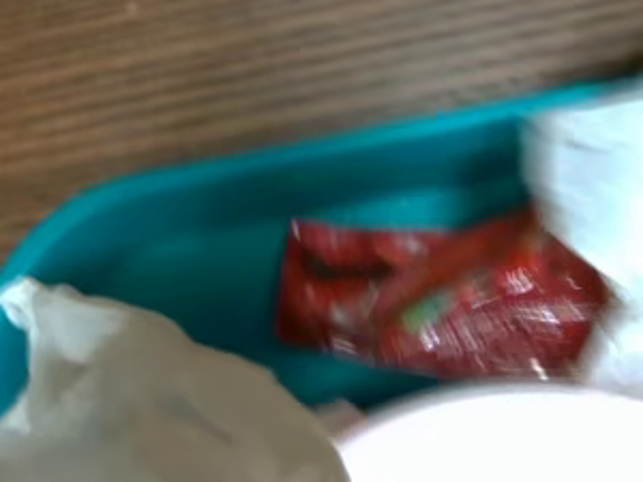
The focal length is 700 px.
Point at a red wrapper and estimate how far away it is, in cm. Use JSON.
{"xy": [468, 305], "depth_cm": 14.0}
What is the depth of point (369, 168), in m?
0.147
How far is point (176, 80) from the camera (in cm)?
15.9
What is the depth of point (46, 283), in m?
0.148
